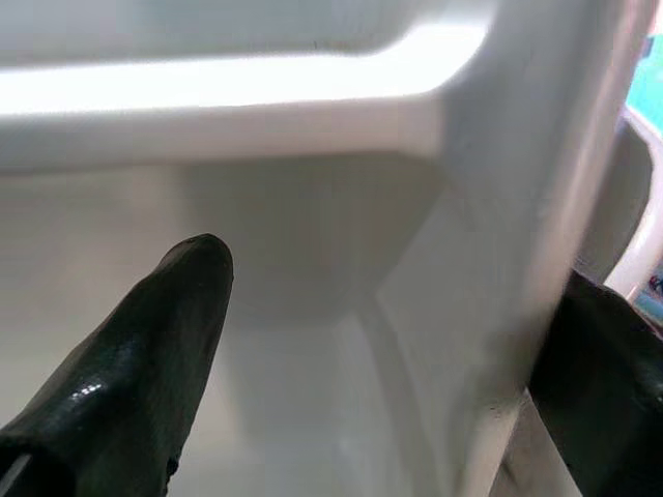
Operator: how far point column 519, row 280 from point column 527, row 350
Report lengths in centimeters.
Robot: 1.3 centimeters
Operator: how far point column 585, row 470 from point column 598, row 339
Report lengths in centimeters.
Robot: 2.3 centimeters
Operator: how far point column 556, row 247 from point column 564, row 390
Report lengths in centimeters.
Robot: 2.5 centimeters
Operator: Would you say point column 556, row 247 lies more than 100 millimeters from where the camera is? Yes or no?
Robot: no
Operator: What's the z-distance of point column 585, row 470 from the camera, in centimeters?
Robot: 7.1 centimeters
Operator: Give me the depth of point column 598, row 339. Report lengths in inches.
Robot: 2.7 inches
